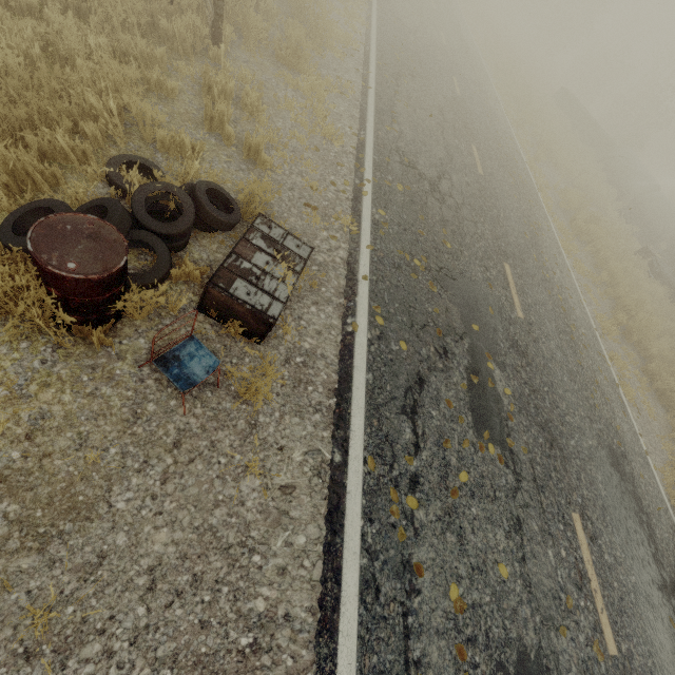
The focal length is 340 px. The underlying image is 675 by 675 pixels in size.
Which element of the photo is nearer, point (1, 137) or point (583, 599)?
point (1, 137)

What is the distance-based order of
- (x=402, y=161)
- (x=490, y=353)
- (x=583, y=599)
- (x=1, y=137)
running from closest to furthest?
(x=1, y=137)
(x=583, y=599)
(x=490, y=353)
(x=402, y=161)

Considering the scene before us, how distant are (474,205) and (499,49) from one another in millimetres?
23221

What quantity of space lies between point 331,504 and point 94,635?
1.92 m

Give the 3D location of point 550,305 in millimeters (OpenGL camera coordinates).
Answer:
(4905, 742, -7789)

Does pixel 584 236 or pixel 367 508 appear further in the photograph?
pixel 584 236

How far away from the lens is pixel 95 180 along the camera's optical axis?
371 cm

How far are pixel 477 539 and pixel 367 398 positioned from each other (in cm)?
199

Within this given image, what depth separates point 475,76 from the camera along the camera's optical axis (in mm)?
15180

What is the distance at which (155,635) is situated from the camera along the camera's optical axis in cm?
235

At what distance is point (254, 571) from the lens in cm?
281

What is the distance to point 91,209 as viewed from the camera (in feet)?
10.9

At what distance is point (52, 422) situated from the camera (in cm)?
259

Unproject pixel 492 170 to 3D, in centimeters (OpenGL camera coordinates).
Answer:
(463, 501, -1012)

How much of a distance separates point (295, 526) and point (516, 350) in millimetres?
4880

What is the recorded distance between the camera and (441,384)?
470cm

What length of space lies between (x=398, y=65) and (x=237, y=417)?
1174cm

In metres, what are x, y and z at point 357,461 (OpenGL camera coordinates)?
(0.21, -1.31, -3.58)

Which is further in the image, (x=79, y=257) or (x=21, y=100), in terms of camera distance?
(x=21, y=100)

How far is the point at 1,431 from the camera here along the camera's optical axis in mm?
2420

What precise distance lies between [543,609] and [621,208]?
78.8 ft

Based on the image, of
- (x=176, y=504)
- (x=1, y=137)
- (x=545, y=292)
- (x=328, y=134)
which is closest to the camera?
(x=176, y=504)

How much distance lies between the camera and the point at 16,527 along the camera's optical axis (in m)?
2.25
